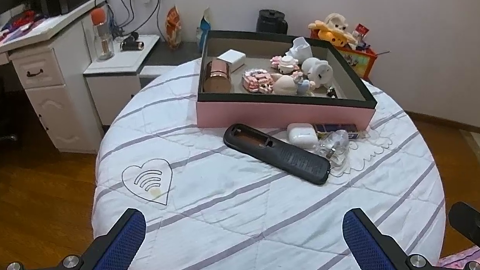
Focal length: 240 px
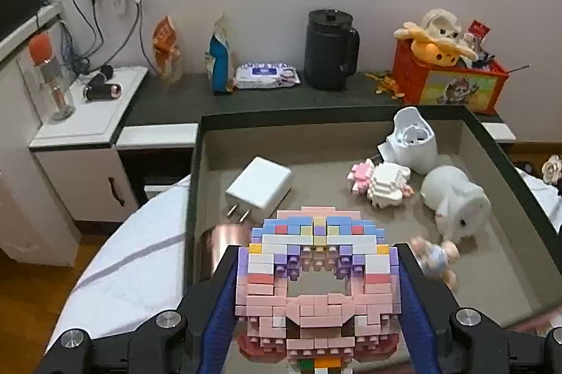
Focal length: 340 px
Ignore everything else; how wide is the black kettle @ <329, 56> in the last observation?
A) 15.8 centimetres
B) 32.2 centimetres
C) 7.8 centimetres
A
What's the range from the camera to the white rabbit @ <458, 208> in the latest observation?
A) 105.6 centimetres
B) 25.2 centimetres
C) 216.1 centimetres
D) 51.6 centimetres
B
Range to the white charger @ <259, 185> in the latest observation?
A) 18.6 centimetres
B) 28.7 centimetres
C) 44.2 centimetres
B
